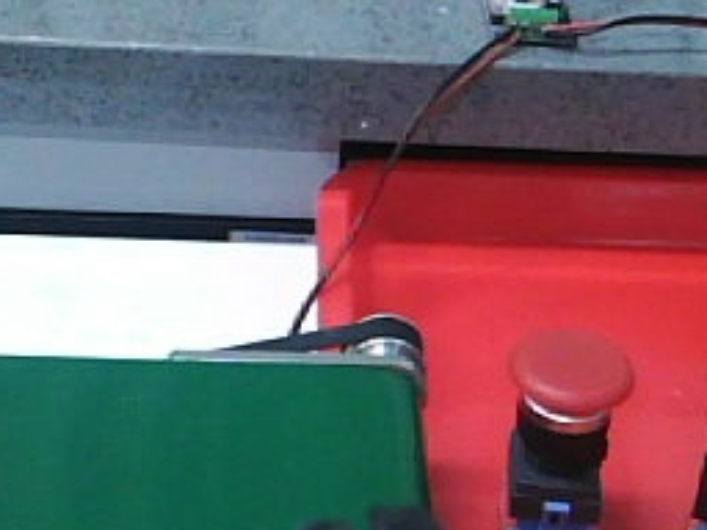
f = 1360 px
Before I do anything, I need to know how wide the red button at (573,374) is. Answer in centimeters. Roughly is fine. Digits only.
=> 4
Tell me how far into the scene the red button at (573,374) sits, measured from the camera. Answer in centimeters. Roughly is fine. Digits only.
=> 41
